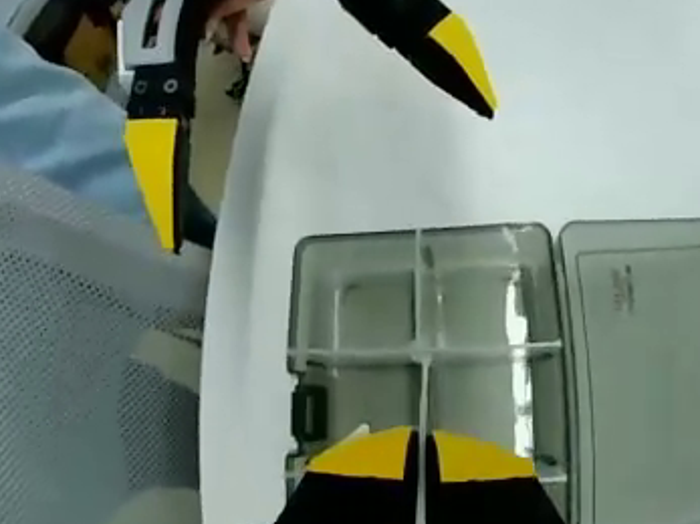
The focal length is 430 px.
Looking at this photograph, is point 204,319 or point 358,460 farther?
point 204,319

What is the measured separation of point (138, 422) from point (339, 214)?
19.0cm

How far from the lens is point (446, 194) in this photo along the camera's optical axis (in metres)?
0.234

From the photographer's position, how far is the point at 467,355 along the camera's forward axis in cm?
20.2

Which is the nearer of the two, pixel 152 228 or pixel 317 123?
pixel 152 228

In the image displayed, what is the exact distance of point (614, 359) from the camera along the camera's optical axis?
0.513ft

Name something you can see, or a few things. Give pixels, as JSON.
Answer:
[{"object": "clear divider", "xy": [420, 375]}]

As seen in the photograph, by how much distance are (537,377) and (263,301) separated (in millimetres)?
155

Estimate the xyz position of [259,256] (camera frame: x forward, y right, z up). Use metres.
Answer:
(0.255, -0.055, 0.003)

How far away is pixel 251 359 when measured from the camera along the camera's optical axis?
9.25 inches

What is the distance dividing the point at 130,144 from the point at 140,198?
165 millimetres

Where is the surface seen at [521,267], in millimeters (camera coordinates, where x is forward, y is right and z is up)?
(207, 88, -3)

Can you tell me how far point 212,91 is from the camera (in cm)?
137.1

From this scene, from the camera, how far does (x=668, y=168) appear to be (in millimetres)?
200

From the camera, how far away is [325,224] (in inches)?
9.83

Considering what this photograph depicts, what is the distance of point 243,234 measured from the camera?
26.4cm

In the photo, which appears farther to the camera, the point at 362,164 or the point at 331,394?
the point at 362,164

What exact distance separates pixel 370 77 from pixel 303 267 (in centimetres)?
16.0
